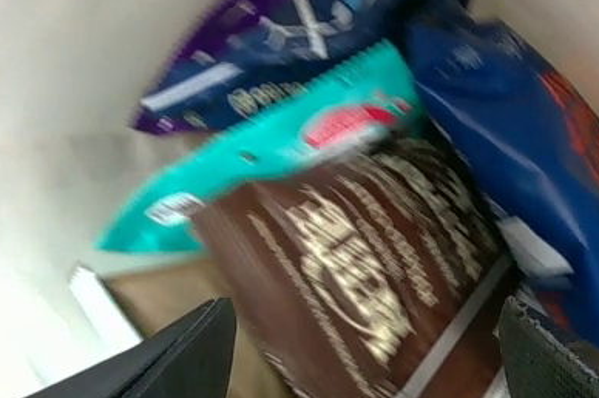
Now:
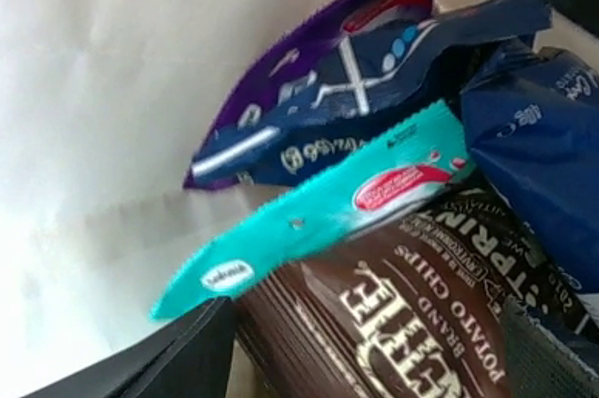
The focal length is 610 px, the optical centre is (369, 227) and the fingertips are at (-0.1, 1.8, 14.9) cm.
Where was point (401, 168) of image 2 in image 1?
[349, 105]
